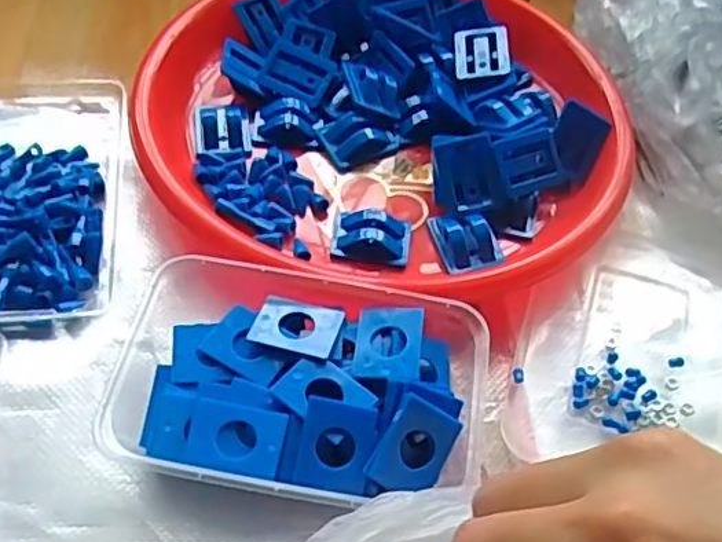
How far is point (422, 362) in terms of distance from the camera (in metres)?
0.382

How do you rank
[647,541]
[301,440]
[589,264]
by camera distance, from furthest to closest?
[589,264] > [301,440] > [647,541]

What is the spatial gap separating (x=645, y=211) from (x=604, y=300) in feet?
0.309

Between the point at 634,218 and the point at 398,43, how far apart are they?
19.4cm

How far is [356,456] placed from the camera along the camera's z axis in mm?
345

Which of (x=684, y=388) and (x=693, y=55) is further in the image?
(x=693, y=55)

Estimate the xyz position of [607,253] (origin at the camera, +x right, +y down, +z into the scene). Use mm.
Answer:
(147, -10, 468)

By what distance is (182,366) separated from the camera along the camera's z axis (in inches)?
14.50

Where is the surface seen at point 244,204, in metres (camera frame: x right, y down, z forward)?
(-0.068, -0.038, 0.455)

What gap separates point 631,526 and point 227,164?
36.2 cm

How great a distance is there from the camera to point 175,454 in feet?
1.113

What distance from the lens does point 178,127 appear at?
47.9cm

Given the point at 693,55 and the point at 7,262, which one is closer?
the point at 7,262

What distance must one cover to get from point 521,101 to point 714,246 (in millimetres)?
153

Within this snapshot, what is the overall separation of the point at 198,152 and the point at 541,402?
25.3cm

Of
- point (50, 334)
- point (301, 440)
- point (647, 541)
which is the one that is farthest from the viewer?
point (50, 334)

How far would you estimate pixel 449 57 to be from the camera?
52.7 cm

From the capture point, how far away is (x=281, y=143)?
49.7 centimetres

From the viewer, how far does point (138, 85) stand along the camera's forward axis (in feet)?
1.573

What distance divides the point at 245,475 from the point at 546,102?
32.3 cm

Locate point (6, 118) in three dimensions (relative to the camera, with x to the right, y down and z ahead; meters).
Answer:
(-0.223, -0.095, 0.497)

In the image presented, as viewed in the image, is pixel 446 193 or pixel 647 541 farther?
pixel 446 193

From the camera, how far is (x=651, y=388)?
40.0cm
